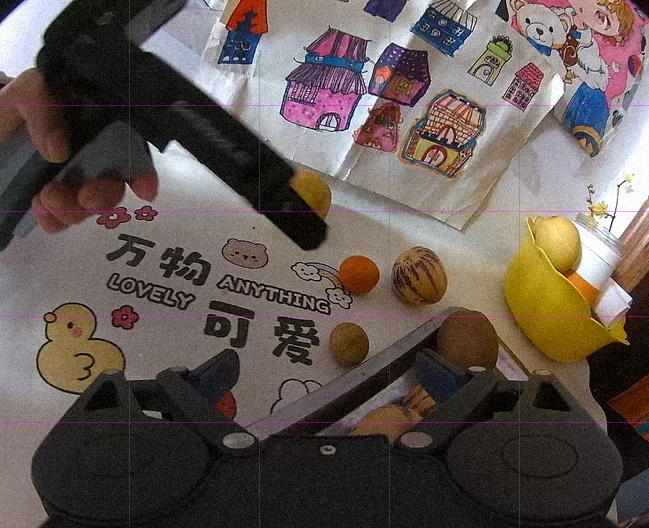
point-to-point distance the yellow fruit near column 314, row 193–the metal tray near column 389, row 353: 5.7 inches.
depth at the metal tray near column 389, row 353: 8.2 inches.
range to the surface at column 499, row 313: 12.7 inches.
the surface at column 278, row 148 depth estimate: 11.6 inches.
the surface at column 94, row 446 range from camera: 1.7 inches.
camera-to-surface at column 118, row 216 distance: 8.3 inches.
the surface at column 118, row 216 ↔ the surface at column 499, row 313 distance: 16.2 inches.
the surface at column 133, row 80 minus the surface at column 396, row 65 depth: -6.2 inches.
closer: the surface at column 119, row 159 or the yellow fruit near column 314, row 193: The surface at column 119, row 159.
